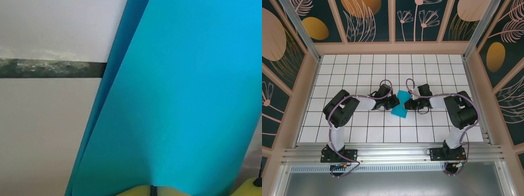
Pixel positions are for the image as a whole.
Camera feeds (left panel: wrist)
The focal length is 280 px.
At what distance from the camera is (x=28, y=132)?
2.50 inches

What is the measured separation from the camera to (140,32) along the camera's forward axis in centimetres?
7.7

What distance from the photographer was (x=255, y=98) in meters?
0.135

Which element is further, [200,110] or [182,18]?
[200,110]

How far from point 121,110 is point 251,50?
2.70 inches

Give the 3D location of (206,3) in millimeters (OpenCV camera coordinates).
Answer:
(25, -31, 91)

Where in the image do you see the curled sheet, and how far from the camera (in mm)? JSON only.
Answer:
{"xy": [200, 68], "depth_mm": 98}

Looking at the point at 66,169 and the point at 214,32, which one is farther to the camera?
the point at 214,32

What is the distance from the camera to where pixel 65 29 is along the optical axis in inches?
2.53

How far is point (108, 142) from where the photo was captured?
79mm

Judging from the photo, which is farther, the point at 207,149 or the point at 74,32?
the point at 207,149

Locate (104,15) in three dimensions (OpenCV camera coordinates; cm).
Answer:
(-0.7, -2.1, 7.0)

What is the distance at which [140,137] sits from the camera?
0.087 meters

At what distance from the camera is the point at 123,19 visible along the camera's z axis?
0.073m

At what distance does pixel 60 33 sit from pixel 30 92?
15 mm

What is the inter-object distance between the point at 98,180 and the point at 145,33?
4.4cm

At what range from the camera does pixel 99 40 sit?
0.071 meters

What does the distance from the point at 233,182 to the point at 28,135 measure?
116 millimetres
